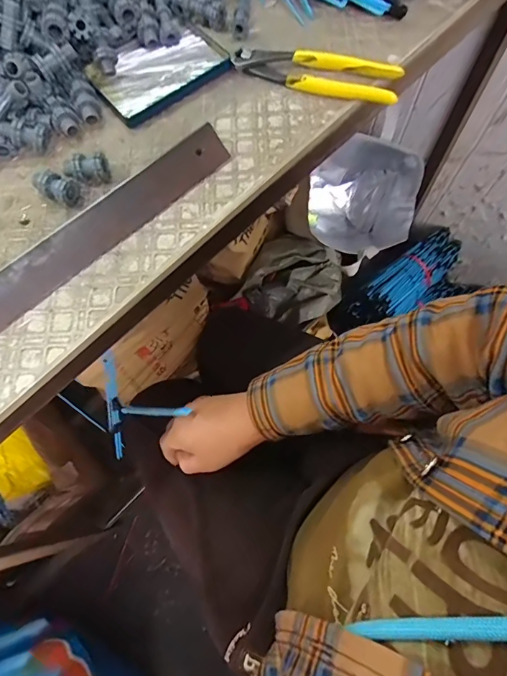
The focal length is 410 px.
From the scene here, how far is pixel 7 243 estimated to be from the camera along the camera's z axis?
13.92 inches

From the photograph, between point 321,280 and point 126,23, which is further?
point 321,280

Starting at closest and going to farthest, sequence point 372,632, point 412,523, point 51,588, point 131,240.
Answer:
1. point 372,632
2. point 412,523
3. point 131,240
4. point 51,588

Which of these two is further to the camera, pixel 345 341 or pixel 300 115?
pixel 300 115

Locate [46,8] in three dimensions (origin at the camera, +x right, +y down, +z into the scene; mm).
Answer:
(-190, -302, 372)

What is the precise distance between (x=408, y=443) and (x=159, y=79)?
423mm

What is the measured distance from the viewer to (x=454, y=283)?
1131 mm

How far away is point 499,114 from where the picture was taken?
0.75 m

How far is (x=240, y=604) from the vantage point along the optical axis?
0.38 meters

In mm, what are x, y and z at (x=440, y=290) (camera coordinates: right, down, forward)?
(488, -123, 1058)

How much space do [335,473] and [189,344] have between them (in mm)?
668

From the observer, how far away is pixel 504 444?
0.20m

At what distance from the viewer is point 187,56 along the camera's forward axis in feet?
1.39

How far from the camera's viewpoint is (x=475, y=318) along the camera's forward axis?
0.939 ft

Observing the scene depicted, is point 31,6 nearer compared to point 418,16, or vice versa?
point 31,6

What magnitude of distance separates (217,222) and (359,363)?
17.1cm

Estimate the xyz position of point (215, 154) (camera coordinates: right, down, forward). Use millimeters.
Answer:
(-35, -167, 369)

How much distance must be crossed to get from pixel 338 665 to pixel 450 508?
9.1cm

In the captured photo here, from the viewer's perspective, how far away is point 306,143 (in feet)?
1.25

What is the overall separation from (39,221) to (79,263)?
0.217ft

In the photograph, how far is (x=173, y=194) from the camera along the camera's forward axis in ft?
1.20

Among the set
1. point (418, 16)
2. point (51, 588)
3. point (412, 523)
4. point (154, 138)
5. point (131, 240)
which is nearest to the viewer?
point (412, 523)

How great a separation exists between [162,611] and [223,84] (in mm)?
1051
